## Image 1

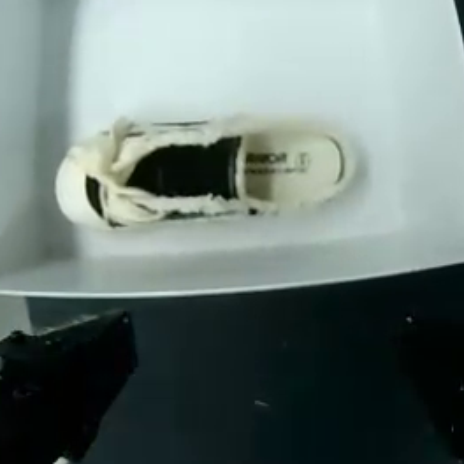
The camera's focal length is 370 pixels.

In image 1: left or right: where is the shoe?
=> left
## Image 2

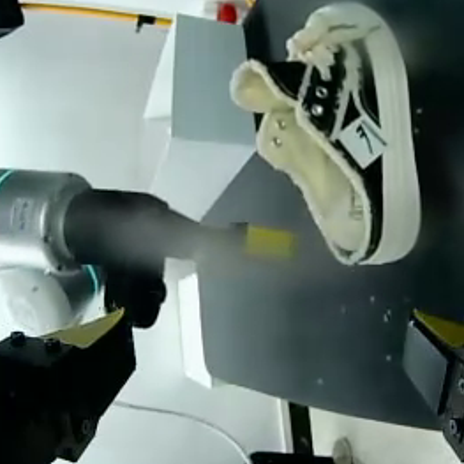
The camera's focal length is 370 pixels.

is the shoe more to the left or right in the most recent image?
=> right
